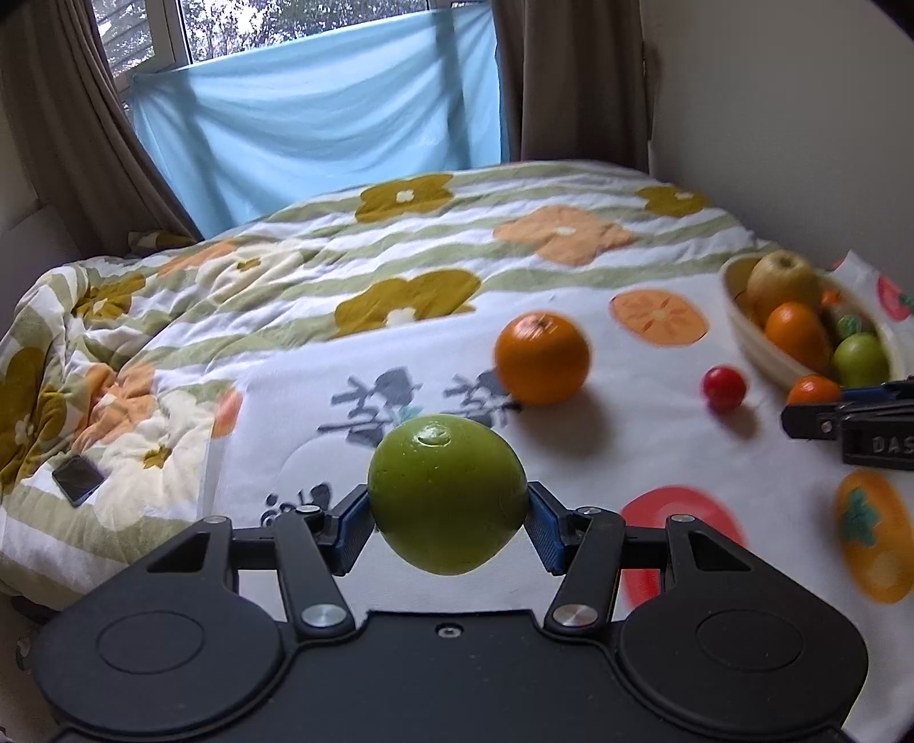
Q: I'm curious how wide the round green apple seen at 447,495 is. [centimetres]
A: It's about 5.2 centimetres across.
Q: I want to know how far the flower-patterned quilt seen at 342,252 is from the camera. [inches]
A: That's 35.5 inches.
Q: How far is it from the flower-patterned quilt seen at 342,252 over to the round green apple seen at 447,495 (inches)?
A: They're about 35.0 inches apart.
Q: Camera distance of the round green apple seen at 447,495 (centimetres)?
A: Looks like 12.2 centimetres.
